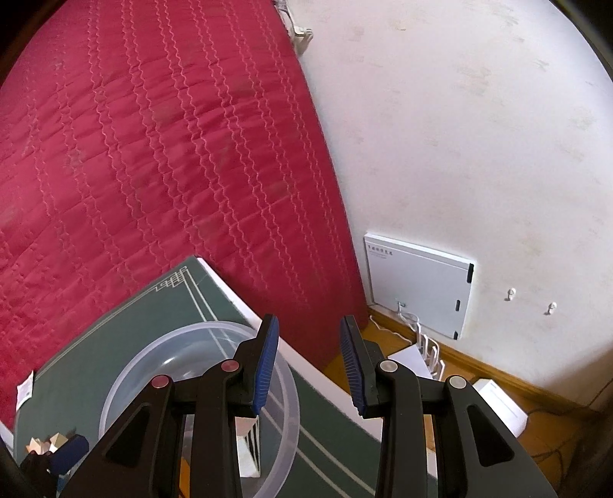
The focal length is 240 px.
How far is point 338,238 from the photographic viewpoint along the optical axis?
825mm

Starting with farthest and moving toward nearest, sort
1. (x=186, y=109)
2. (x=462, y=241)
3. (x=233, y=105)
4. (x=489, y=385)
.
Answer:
(x=489, y=385) → (x=462, y=241) → (x=233, y=105) → (x=186, y=109)

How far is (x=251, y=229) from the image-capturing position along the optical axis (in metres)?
0.61

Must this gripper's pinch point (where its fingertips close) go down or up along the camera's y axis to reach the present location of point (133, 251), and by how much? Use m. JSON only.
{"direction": "up", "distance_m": 0.056}

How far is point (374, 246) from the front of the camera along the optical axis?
0.82 metres

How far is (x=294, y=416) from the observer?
0.13m

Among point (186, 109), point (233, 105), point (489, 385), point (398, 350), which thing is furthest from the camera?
point (398, 350)

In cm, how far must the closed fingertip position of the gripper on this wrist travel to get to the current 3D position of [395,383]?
6.9

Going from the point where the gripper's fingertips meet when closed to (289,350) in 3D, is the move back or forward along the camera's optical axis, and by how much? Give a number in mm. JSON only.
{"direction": "forward", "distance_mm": 98}

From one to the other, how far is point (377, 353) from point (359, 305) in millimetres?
951

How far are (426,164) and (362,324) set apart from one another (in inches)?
30.55

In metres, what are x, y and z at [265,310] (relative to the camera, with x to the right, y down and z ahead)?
(-0.125, 0.151, 0.690)

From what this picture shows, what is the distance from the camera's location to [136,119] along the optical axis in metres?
0.36

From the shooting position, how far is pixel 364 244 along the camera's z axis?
85.9 cm

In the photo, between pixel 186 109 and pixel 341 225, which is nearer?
pixel 186 109

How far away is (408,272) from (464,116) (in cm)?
52.2

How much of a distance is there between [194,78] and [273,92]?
0.748 ft

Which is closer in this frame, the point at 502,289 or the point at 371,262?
the point at 502,289

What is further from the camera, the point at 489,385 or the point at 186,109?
the point at 489,385

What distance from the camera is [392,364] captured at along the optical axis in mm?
76

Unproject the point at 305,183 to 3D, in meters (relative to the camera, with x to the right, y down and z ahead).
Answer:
(-0.005, -0.228, 0.684)

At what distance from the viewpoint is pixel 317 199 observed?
0.72 meters

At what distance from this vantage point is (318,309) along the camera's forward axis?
83.8 centimetres

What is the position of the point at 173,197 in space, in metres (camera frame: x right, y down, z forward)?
(-0.309, -0.143, 0.470)

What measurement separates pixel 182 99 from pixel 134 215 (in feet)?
0.97

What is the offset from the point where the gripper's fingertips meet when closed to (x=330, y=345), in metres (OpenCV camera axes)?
(0.092, 0.318, 0.802)
